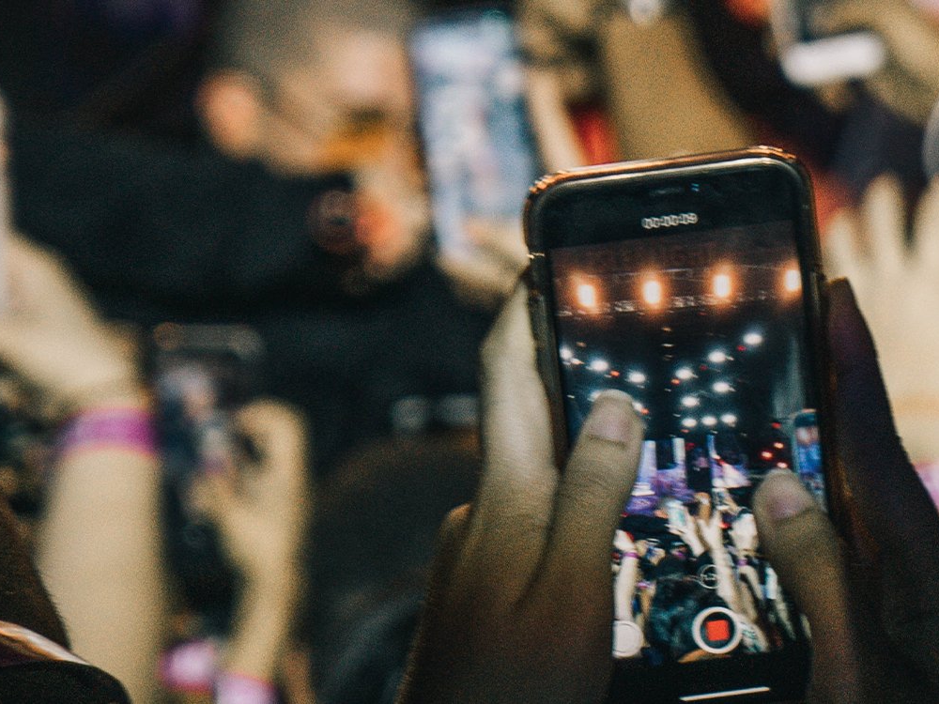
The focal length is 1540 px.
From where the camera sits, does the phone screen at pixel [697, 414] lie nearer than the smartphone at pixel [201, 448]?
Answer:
yes
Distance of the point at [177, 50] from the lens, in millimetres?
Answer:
about 1217 millimetres
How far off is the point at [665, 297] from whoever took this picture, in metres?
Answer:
about 0.376 metres
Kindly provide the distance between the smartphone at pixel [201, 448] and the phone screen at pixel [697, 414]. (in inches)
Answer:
about 22.1 inches
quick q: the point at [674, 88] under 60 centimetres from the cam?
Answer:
no
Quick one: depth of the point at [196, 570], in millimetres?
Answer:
about 849 millimetres
